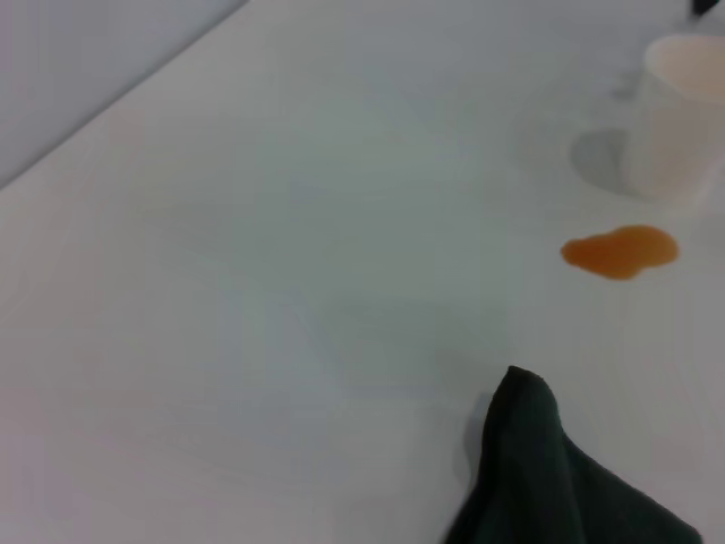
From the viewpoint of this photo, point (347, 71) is 0.522 metres away.
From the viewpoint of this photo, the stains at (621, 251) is 0.403 metres away.
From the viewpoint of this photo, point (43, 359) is 0.337 metres away.
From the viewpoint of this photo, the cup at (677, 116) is 0.384 metres away.
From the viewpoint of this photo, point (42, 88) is 0.427 metres away.
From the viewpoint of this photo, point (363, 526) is 0.287 metres away.
